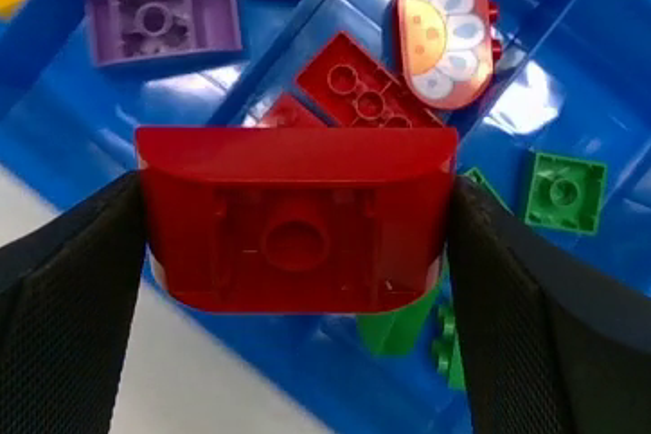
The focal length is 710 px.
Operator: Does the green brick located at (x=565, y=193) have a width below 5.7 centimeters?
A. No B. Yes
Robot: B.
Operator: To get to the purple rectangular brick located at (x=169, y=17) in this view, which way must the green brick located at (x=565, y=193) slide, left or right?
A. right B. left
Robot: B.
Operator: If the robot picked up the purple rectangular brick located at (x=169, y=17), which way would it have to carry it in the image to reach the green brick located at (x=565, y=193), down or up?
A. up B. down
Robot: B.
